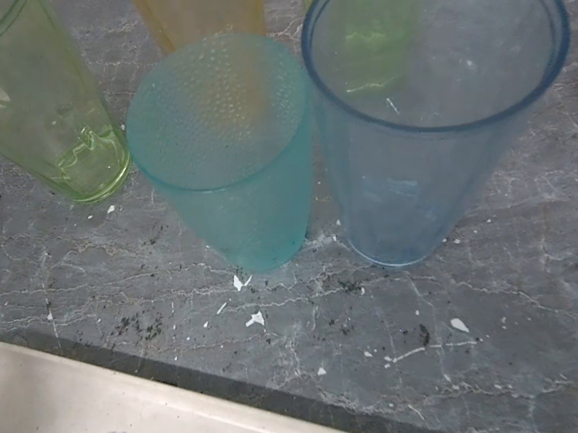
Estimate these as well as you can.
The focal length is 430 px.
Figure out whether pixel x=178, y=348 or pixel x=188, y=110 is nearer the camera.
pixel x=188, y=110
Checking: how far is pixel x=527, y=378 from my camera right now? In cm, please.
22.6 cm
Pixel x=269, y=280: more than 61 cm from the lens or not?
no
